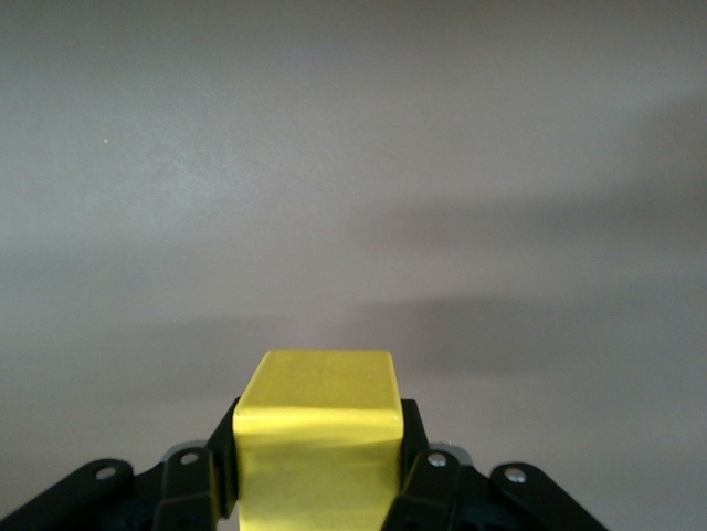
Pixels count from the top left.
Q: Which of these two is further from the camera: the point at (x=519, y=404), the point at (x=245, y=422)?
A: The point at (x=519, y=404)
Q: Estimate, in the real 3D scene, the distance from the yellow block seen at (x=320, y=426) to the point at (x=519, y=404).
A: 221 mm
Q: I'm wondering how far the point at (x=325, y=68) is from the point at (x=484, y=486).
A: 246 mm
